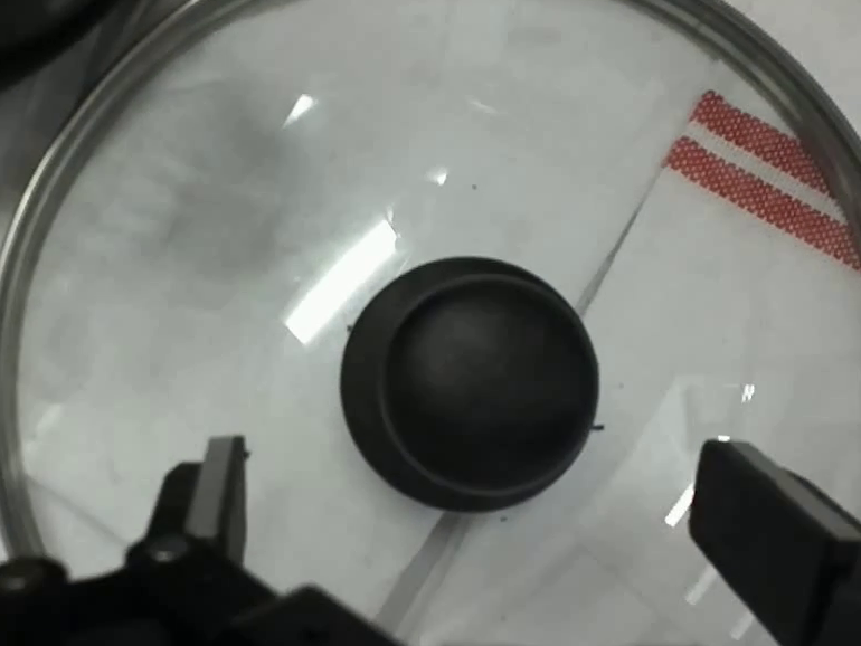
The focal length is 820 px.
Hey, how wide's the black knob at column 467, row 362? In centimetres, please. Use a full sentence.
The real width of the black knob at column 467, row 362 is roughly 6.2 centimetres.
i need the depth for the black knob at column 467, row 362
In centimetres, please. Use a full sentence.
The estimated depth of the black knob at column 467, row 362 from the camera is 19.5 centimetres.
